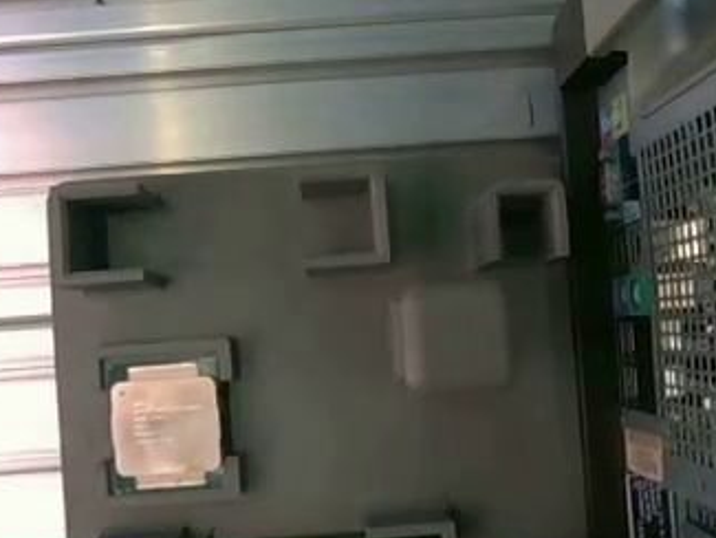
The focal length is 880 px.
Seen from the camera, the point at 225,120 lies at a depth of 37.8 cm.
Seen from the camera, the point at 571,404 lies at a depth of 36.8 cm.
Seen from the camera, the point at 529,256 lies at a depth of 35.9 cm.
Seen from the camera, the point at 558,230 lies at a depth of 33.5 cm.
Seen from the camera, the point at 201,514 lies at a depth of 35.9 cm.
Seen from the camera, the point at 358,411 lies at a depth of 36.5 cm.
